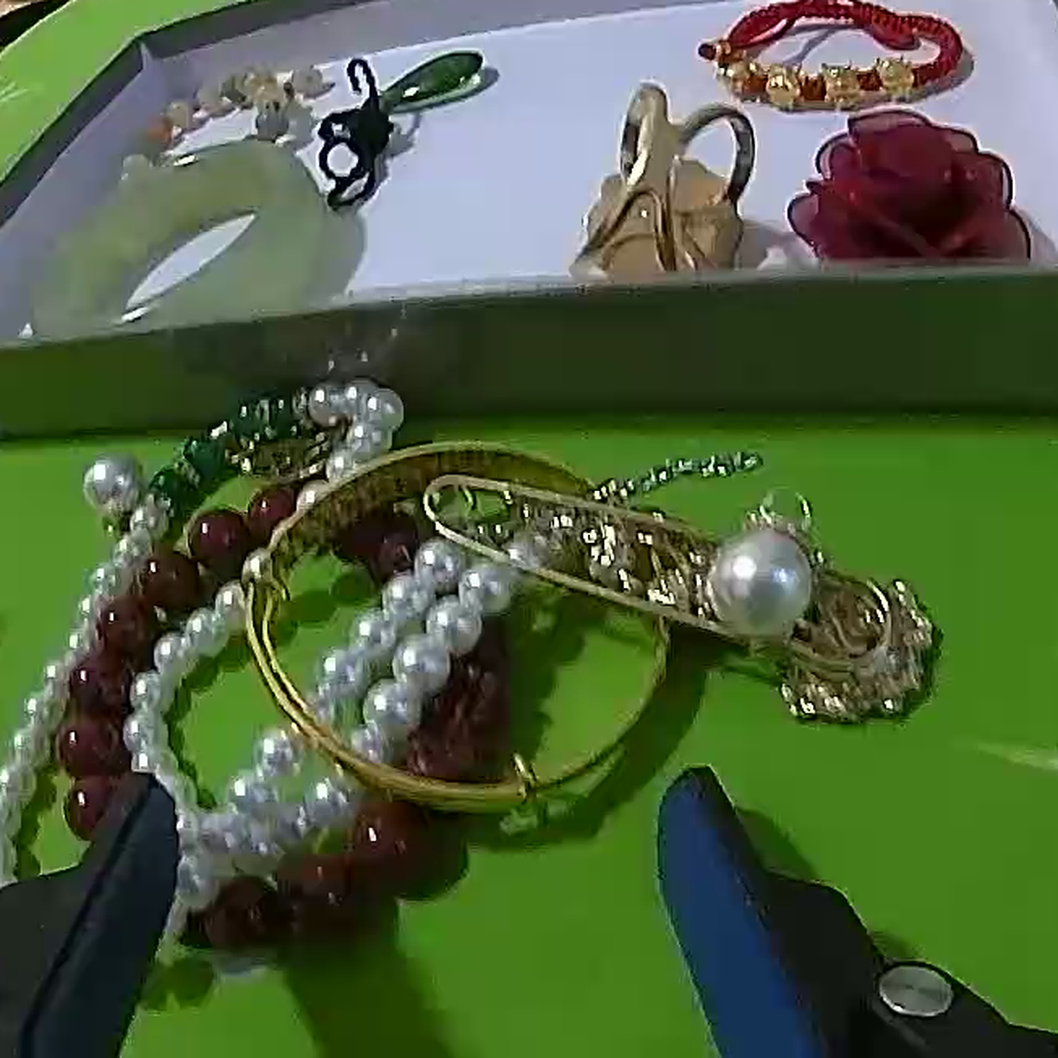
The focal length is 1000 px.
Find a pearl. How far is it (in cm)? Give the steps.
Location: (762, 587)
Opposite edges: (737, 632), (786, 533)
Apparent span = √((786 - 737)² + (632 - 533)²) = 110 px
Actual span ≈ 1.4 cm
Distance = focal length · actual span / apparent span = 1000 · 1.4 / 110 = 12.7 cm
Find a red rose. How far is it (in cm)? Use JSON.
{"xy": [906, 185], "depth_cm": 15.1}
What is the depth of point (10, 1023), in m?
0.070
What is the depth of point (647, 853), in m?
0.124
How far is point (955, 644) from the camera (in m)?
0.125
